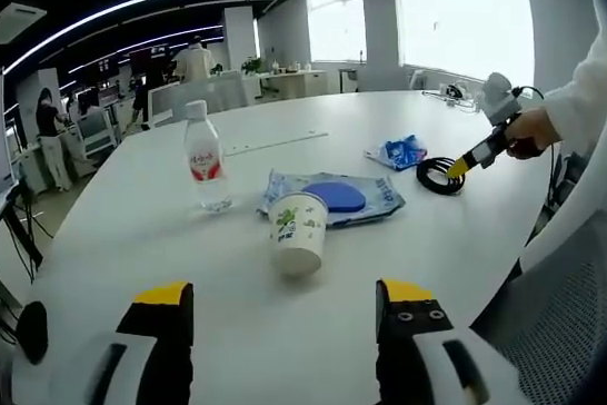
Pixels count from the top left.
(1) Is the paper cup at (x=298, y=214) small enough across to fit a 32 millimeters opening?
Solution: No
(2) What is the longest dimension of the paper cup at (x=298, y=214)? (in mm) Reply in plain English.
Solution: My estimate is 97 millimeters.
